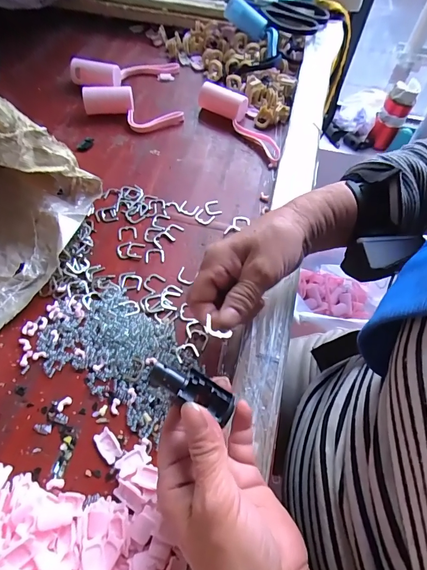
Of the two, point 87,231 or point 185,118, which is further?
point 185,118

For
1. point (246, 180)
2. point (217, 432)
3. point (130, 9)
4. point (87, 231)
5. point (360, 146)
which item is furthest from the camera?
point (360, 146)

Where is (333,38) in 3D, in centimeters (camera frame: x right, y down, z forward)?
(18.5, -38.0, 54.5)

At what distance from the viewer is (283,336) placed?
309 millimetres

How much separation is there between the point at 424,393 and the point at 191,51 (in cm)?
58.6

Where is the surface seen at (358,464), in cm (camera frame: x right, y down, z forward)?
(9.5, 11.7, 23.1)

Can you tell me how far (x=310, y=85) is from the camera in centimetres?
60.8

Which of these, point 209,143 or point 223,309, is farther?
point 209,143

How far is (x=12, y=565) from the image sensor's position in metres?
0.22

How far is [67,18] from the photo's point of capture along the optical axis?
575 mm

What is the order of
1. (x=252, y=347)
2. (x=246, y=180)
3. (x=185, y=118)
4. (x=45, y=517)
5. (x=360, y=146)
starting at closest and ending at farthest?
(x=45, y=517) < (x=252, y=347) < (x=246, y=180) < (x=185, y=118) < (x=360, y=146)

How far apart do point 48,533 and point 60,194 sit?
303 millimetres

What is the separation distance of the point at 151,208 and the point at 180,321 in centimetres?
14.2

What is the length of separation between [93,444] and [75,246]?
18.8cm

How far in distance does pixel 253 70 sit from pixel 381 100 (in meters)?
0.81

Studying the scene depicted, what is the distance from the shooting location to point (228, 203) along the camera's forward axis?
40.7 centimetres

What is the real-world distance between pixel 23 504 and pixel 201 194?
32.5 centimetres

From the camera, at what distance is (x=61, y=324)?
320mm

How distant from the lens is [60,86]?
507 mm

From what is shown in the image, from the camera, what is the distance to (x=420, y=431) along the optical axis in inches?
6.17

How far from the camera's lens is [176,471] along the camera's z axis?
20.2cm

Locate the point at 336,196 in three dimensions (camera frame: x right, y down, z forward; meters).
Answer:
(0.098, -0.070, 0.281)

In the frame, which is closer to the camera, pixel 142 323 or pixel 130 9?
pixel 142 323
